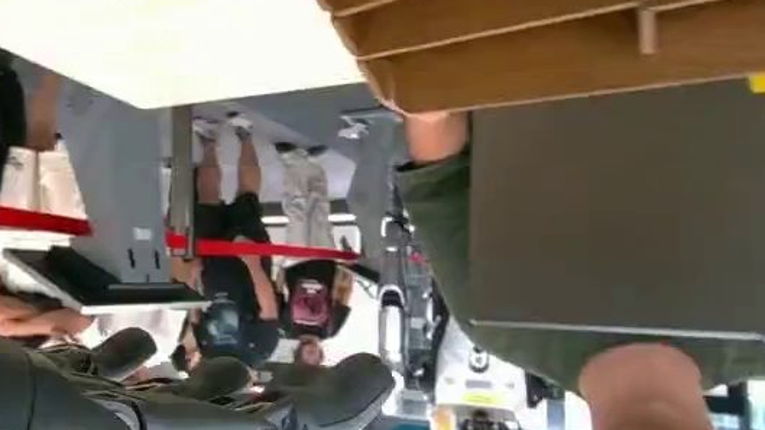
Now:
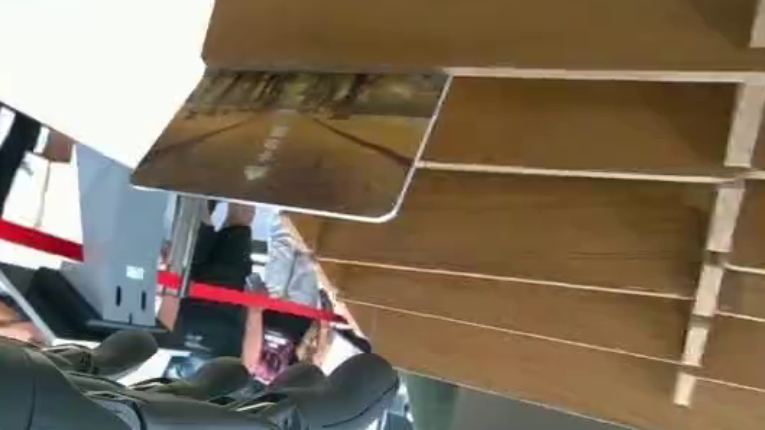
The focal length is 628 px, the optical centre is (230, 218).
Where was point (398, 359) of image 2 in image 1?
[416, 103]
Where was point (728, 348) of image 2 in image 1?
out of view
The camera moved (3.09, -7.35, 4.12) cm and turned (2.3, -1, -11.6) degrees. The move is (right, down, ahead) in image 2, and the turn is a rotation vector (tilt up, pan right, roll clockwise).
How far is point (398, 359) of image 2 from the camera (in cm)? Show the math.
Match in image 1: (416, 103)
Lens distortion: small
With the camera's turn undone = (416, 103) rotated by (-2.3, 1, 11.6) degrees = (444, 169)
Disparity in y = 169 − 359 = -190 px
Pixels from centre = 169 − 218 = -49 px
Depth = (focal length × move down − pixels from centre × move ahead) / disparity = (628 × (-7.35) − (-49) × 4.12) / (-190) = (-4615.8 − (-201.88)) / (-190) = -4413.92 / (-190) = 23.2 cm
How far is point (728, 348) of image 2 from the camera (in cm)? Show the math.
Match in image 1: out of view, so can't triangulate
Depth ≈ 16.2 cm
